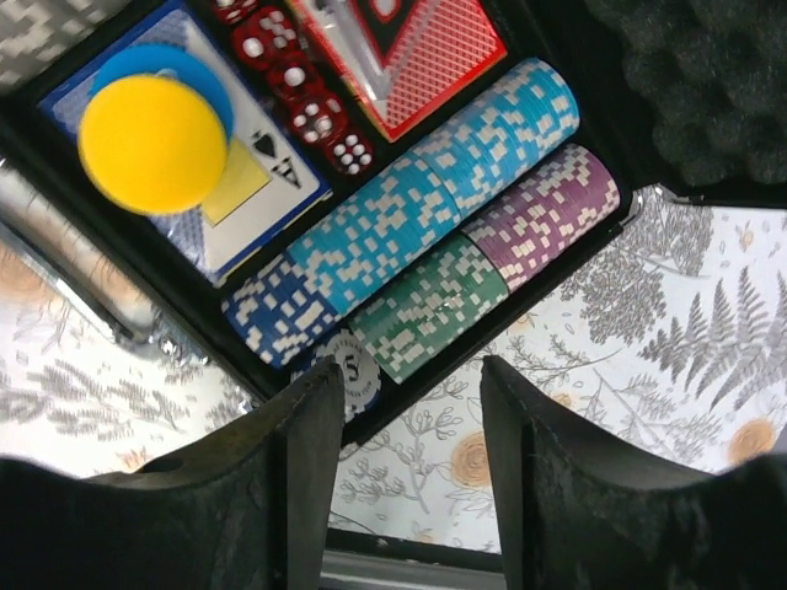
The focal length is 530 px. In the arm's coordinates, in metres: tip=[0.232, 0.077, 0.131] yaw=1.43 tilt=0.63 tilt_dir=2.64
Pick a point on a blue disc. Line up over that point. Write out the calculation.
Blue disc: pixel (154, 58)
Where the gripper would land: (364, 290)
Gap right in the image ~ -0.072 m
Gap up in the image ~ 0.091 m
Image right, in the arm's axes = (cos(yaw), sin(yaw)) = (cos(1.43), sin(1.43)) = (0.140, 0.990)
Image up, in the arm's axes = (-sin(yaw), cos(yaw)) = (-0.990, 0.140)
Move = gap right * image right + gap up * image up = -0.072 * (0.140, 0.990) + 0.091 * (-0.990, 0.140) = (-0.100, -0.059) m
Target = tip + move = (0.232, 0.077) + (-0.100, -0.059) = (0.132, 0.018) m
Distance to move = sqrt((-0.100)**2 + (-0.059)**2) = 0.116 m
Lined up to begin with (within 0.02 m)? 0.116 >= 0.02, so no
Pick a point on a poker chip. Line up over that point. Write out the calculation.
Poker chip: pixel (563, 197)
Where the gripper would land: (364, 290)
Gap right in the image ~ 0.092 m
Gap up in the image ~ 0.036 m
Image right, in the arm's axes = (cos(yaw), sin(yaw)) = (cos(1.43), sin(1.43)) = (0.140, 0.990)
Image up, in the arm's axes = (-sin(yaw), cos(yaw)) = (-0.990, 0.140)
Move = gap right * image right + gap up * image up = 0.092 * (0.140, 0.990) + 0.036 * (-0.990, 0.140) = (-0.023, 0.096) m
Target = tip + move = (0.232, 0.077) + (-0.023, 0.096) = (0.209, 0.173) m
Distance to move = sqrt((-0.023)**2 + 0.096**2) = 0.099 m
Lined up to begin with (within 0.02 m)? 0.099 >= 0.02, so no
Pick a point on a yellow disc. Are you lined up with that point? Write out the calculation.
Yellow disc: pixel (154, 146)
Where the gripper would land: (364, 290)
Gap right in the image ~ -0.076 m
Gap up in the image ~ 0.059 m
Image right, in the arm's axes = (cos(yaw), sin(yaw)) = (cos(1.43), sin(1.43)) = (0.140, 0.990)
Image up, in the arm's axes = (-sin(yaw), cos(yaw)) = (-0.990, 0.140)
Move = gap right * image right + gap up * image up = -0.076 * (0.140, 0.990) + 0.059 * (-0.990, 0.140) = (-0.069, -0.067) m
Target = tip + move = (0.232, 0.077) + (-0.069, -0.067) = (0.163, 0.010) m
Distance to move = sqrt((-0.069)**2 + (-0.067)**2) = 0.096 m
Lined up (within 0.02 m)? 0.096 >= 0.02, so no
